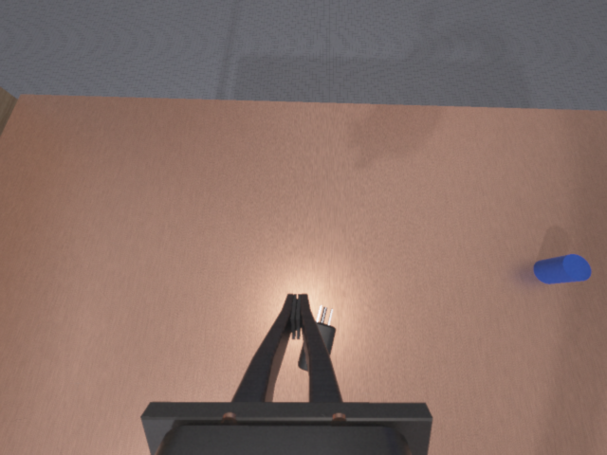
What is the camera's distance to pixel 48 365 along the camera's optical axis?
0.920ft

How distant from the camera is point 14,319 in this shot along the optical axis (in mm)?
295

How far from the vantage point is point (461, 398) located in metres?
0.272

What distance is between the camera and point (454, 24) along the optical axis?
4.964ft

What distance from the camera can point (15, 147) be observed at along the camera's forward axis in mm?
367

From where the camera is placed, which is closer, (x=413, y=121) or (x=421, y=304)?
(x=421, y=304)

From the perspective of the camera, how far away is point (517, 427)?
10.41 inches

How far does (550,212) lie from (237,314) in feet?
1.418

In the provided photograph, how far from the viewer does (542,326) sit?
29.5 cm

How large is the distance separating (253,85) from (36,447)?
58.58 inches

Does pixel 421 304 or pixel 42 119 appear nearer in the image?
pixel 421 304

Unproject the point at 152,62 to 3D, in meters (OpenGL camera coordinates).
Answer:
(-0.852, 0.932, -1.411)

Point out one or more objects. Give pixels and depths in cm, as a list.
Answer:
- cylinder (562,269): 27.9 cm

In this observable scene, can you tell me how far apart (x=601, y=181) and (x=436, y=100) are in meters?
1.196

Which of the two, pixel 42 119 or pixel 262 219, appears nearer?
pixel 262 219

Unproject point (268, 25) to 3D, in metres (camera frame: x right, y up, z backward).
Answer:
(-0.208, 1.216, -1.504)

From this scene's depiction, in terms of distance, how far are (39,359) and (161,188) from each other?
236 millimetres

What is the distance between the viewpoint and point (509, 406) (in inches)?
10.64
